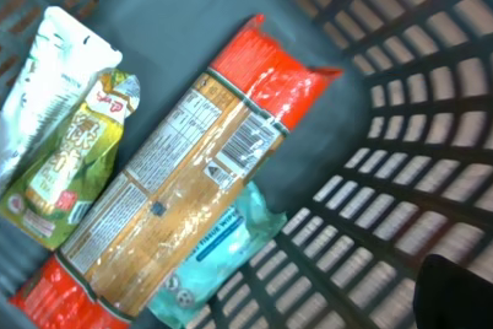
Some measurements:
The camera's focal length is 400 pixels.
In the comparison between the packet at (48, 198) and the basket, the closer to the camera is the basket.
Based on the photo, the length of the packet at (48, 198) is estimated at 0.137 m.
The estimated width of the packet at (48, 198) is 0.052 m.
